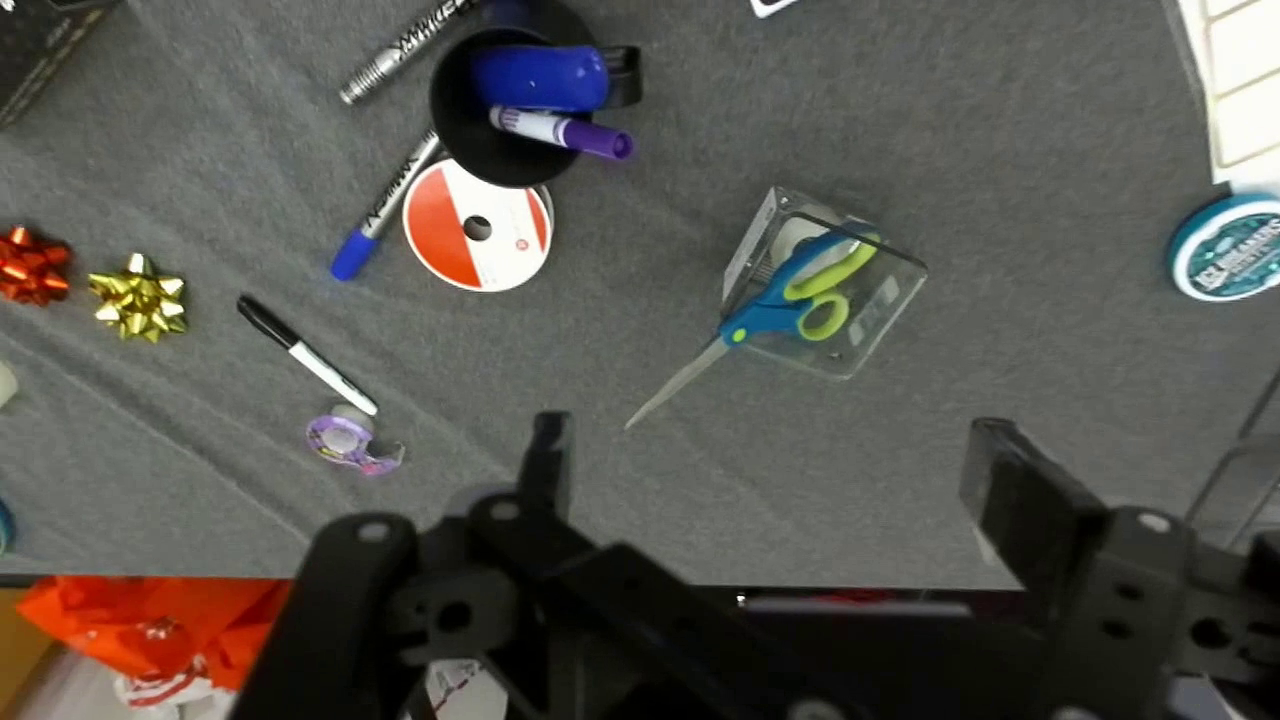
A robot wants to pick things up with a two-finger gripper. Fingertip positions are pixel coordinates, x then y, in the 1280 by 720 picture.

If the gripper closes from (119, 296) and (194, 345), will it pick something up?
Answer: No

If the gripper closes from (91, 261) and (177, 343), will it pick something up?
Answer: Yes

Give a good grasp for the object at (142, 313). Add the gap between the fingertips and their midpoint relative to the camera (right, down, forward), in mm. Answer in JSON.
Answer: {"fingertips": [[108, 255], [179, 342]], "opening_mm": 81, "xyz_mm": [-376, -47, 560]}

